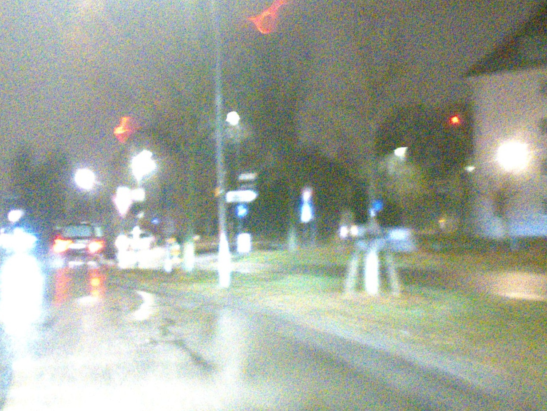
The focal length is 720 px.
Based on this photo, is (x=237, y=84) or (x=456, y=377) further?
(x=237, y=84)

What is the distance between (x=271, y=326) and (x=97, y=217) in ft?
56.1

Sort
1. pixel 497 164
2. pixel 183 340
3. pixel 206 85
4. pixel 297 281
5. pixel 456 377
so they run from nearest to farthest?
pixel 456 377 → pixel 183 340 → pixel 297 281 → pixel 206 85 → pixel 497 164

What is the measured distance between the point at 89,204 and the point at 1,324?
1550 cm

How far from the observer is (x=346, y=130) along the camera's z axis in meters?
14.6

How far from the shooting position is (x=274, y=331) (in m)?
10.7

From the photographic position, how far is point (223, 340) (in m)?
10.1

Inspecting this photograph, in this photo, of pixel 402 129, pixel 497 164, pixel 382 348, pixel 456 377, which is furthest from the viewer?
pixel 497 164

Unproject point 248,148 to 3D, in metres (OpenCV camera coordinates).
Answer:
(-1.26, -2.72, 36.29)

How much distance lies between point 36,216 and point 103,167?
28976 millimetres

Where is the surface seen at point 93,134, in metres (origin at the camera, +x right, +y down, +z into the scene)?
(-6.79, -2.53, 26.96)

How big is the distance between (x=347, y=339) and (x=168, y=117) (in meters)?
14.2

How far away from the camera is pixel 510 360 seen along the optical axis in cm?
785

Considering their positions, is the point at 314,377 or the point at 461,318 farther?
the point at 461,318

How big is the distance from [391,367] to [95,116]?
58.2ft

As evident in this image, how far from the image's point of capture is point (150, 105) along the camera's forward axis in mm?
20002

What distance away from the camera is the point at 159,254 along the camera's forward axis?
2743 cm

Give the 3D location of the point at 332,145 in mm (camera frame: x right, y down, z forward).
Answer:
(1178, -1146, 14443)

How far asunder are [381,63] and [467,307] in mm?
4772

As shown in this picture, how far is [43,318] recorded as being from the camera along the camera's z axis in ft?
42.7

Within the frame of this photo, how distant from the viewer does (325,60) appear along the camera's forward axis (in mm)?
15121

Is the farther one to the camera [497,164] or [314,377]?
[497,164]

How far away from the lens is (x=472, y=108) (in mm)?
54898
